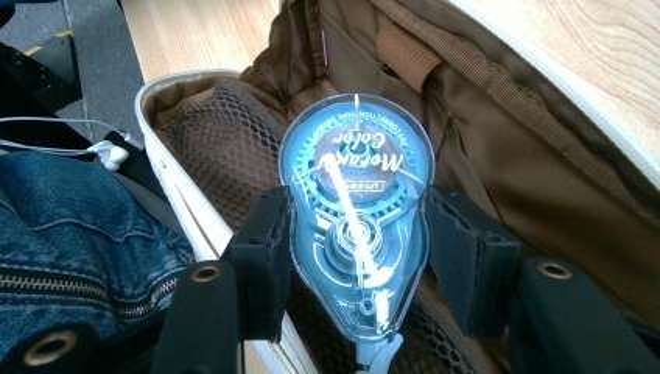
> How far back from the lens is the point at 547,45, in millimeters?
Roughly 196 millimeters.
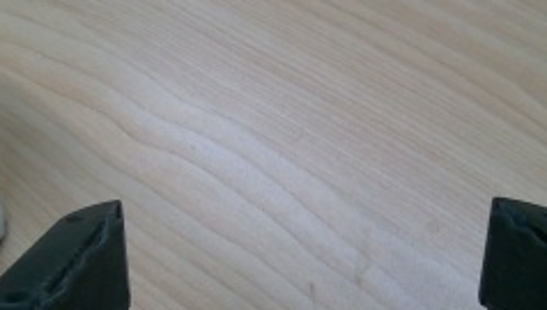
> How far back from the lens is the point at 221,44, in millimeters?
Roughly 240 millimeters.
